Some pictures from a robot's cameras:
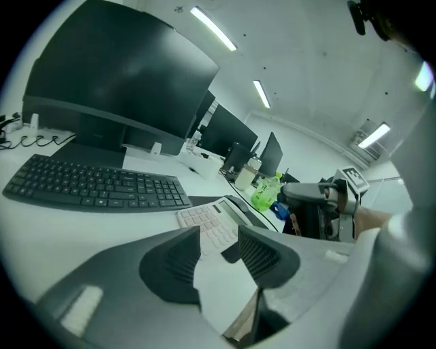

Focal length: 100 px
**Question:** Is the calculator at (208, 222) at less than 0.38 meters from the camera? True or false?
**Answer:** True

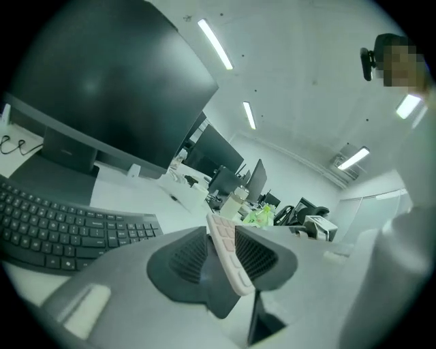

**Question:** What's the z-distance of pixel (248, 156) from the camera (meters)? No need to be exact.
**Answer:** 3.53

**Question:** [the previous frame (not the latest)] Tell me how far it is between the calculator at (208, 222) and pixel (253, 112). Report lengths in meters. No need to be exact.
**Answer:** 4.38

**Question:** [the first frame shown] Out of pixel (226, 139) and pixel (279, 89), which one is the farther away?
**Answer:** pixel (279, 89)

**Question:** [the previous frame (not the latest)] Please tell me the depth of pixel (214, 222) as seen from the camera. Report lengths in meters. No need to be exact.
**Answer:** 0.21

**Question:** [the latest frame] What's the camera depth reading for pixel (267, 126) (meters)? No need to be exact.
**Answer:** 3.21

